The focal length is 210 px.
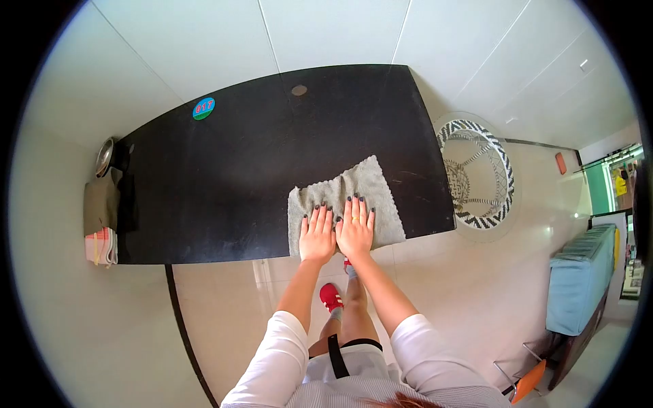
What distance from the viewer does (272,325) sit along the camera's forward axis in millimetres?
284

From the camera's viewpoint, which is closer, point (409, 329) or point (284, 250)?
point (409, 329)

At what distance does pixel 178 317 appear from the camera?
3.735 feet

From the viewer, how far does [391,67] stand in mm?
600

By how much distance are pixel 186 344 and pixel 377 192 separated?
5.717ft

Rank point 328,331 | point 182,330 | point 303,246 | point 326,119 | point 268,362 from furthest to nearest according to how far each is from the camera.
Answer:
point 182,330 → point 328,331 → point 326,119 → point 303,246 → point 268,362

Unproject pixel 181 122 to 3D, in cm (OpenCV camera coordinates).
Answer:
(-54.7, -33.3, 57.1)

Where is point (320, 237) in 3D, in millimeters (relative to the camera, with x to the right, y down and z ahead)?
(-24, 59, 493)

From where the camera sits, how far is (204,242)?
21.26 inches

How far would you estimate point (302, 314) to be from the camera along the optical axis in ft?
1.060

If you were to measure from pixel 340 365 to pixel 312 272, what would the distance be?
0.896ft

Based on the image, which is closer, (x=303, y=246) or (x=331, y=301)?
(x=303, y=246)

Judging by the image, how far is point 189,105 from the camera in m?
0.580

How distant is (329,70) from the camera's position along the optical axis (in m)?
0.600

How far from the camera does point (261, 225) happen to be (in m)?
0.531

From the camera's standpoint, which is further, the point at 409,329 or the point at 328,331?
the point at 328,331

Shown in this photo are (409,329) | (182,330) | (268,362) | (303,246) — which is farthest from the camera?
(182,330)

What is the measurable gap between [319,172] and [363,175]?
0.115 metres

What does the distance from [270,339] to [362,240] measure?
0.309m

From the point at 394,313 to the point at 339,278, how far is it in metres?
1.020

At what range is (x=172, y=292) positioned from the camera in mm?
1147

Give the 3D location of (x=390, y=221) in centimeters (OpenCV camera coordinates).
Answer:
(15.4, 2.3, 52.2)

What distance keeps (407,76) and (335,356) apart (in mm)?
924
